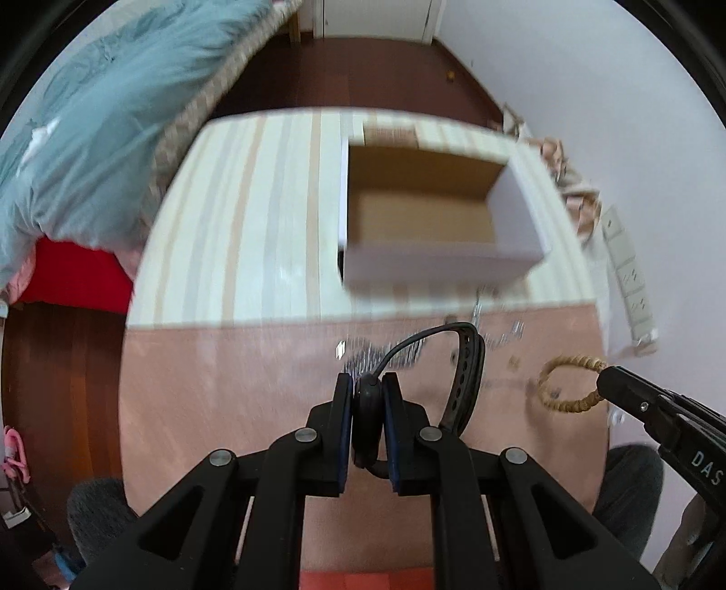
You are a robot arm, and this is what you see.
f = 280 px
Quick one: depth of the striped tabletop at pixel <254, 218>?
The range from the camera to the striped tabletop at pixel <254, 218> is 27.3 centimetres.
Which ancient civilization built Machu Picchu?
The Inca
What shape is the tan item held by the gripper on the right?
A round loop
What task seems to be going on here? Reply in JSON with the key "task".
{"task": "picking up small accessories from the table, likely to put them in the open box"}
Is the point at <567, 314> or is the pink mat at pixel <227, 386> the farther one from the camera?
Between the point at <567, 314> and the pink mat at pixel <227, 386>, the greater distance from the camera belongs to the point at <567, 314>.
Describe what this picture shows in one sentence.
Two black grippers hold band-like accessories over a table with a mat, a striped cloth, some small shiny items and an open box.
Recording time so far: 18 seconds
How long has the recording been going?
18 seconds
Could you estimate how far the black wristband at pixel <468, 377> is from the camera?
The black wristband at pixel <468, 377> appears at a camera distance of 11.5 centimetres.
